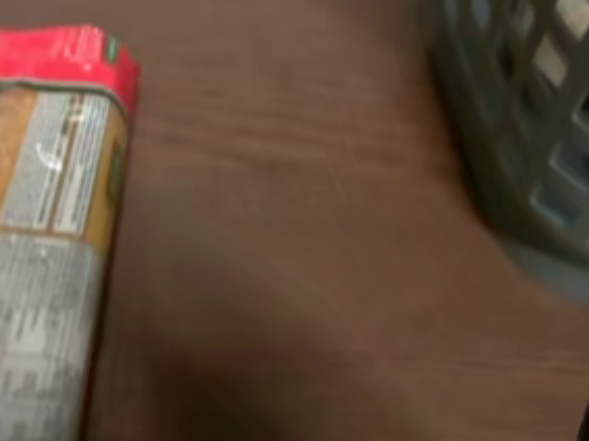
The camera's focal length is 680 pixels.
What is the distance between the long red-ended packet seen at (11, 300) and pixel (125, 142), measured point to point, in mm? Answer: 106 mm
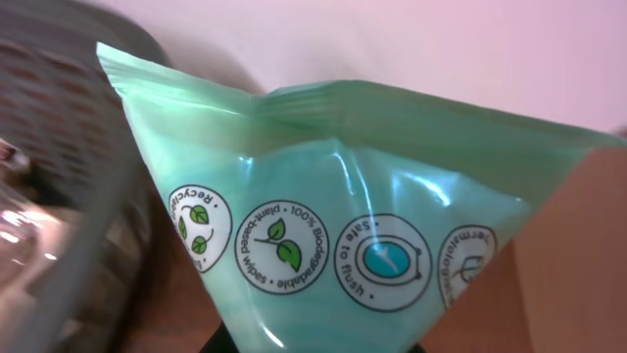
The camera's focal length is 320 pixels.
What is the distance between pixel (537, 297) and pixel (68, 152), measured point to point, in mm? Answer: 651 mm
